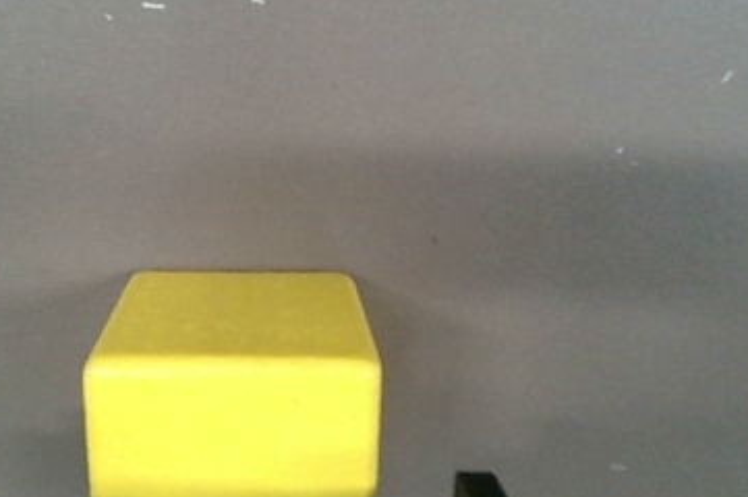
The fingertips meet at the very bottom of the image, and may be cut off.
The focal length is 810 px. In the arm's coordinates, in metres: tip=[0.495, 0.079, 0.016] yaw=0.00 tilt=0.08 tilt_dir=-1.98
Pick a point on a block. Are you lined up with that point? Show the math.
Block: pixel (233, 435)
Where the gripper would land: (225, 491)
Gap right in the picture ≈ 0.004 m
Gap up in the picture ≈ 0.026 m
Picture right, in the arm's axes = (cos(yaw), sin(yaw)) = (cos(0.00), sin(0.00)) = (1.000, 0.000)
Picture up, in the arm's axes = (-sin(yaw), cos(yaw)) = (0.000, 1.000)
Move = gap right * picture right + gap up * picture up = 0.004 * (1.000, 0.000) + 0.026 * (0.000, 1.000) = (0.004, 0.026) m
New position = tip + move = (0.495, 0.079) + (0.004, 0.026) = (0.499, 0.105) m
Distance to move = sqrt(0.004^2 + 0.026^2) = 0.026 m
Lined up (within 0.02 m)? 0.026 >= 0.02, so no
